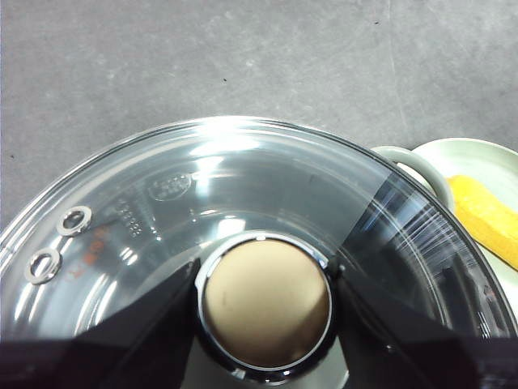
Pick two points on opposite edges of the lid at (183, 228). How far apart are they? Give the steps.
Actual size: about 22.9 cm
Edge pixels: (5, 230), (459, 225)
Size in pixels = sqrt((459 - 5)^2 + (230 - 225)^2) = 454 px
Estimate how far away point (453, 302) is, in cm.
18.4
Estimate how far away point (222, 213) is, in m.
0.228
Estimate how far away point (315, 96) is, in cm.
42.7
